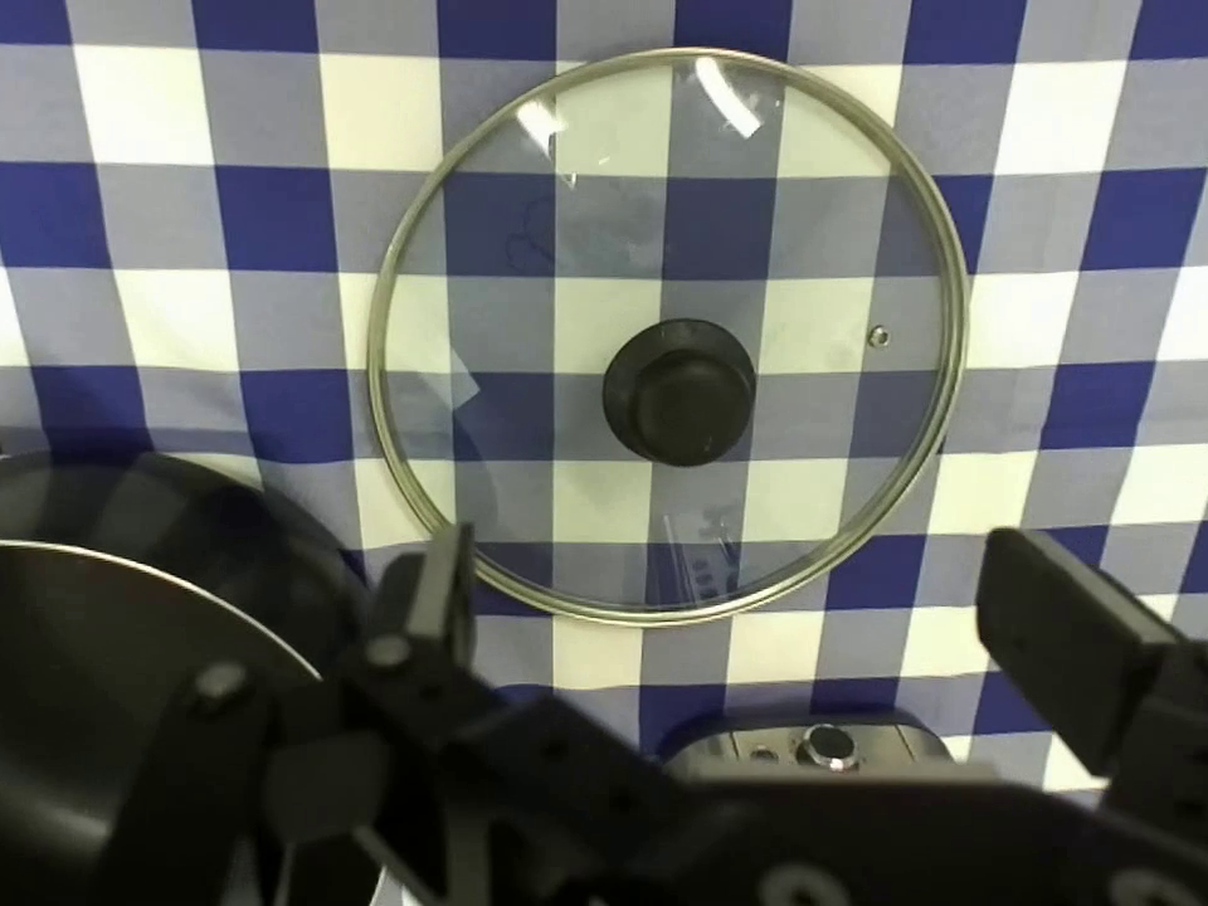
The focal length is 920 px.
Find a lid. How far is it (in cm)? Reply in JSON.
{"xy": [668, 341], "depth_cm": 34.6}
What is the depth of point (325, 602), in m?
0.358
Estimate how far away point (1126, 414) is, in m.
0.410
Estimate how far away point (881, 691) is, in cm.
46.5
